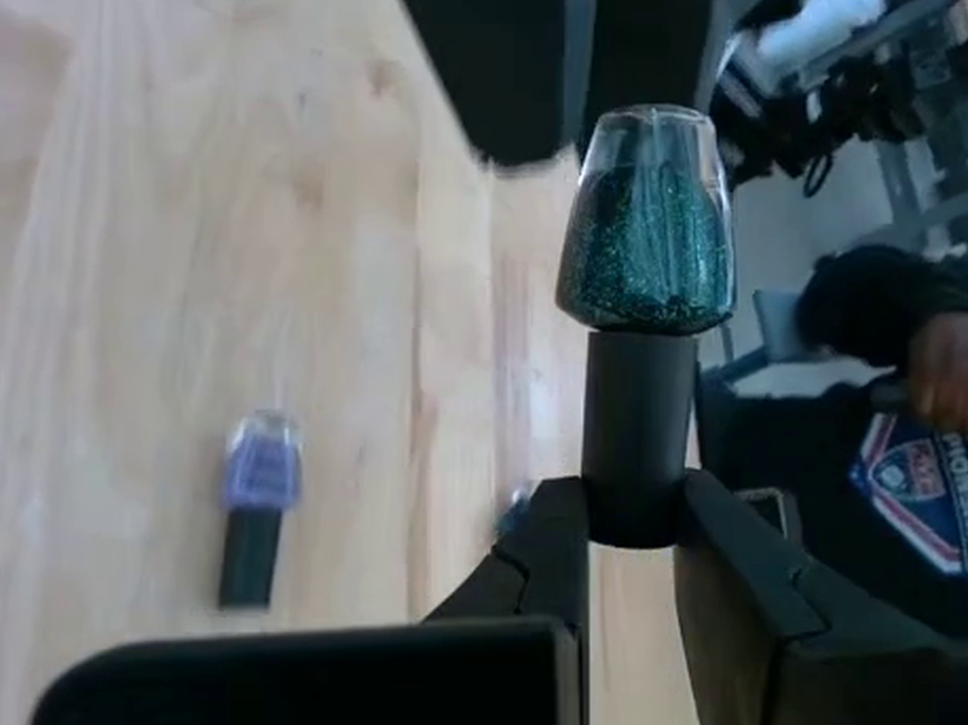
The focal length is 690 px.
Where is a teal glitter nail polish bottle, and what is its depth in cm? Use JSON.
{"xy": [645, 261], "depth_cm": 9.2}
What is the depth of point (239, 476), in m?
0.212
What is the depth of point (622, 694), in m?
0.333
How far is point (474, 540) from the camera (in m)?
0.291
